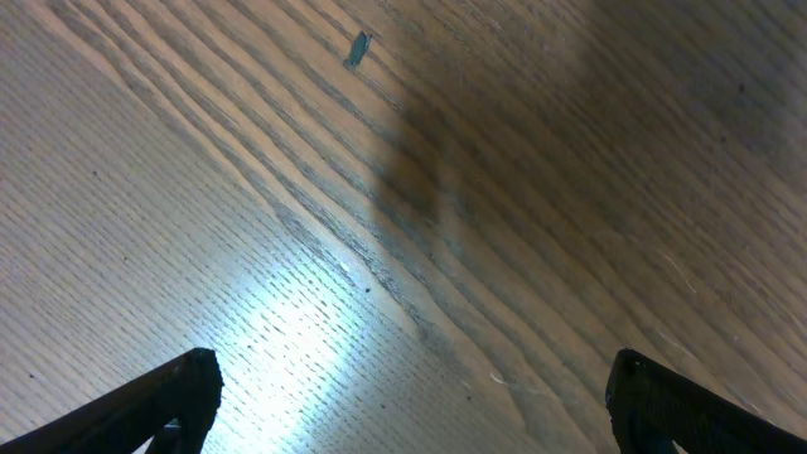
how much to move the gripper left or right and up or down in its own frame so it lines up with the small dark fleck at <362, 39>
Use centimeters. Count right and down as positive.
[-1.7, -6.8]
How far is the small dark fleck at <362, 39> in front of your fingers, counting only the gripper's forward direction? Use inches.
4.3
